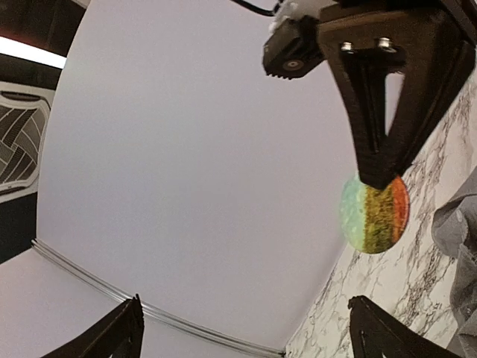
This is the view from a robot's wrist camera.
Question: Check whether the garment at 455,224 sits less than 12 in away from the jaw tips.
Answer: yes

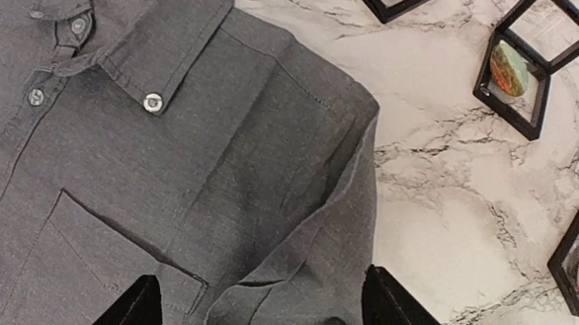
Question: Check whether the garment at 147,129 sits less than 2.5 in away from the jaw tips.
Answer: no

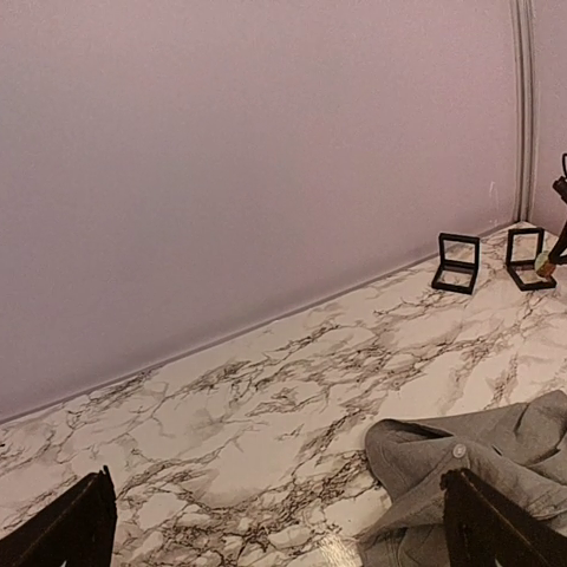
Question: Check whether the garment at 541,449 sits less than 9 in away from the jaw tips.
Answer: no

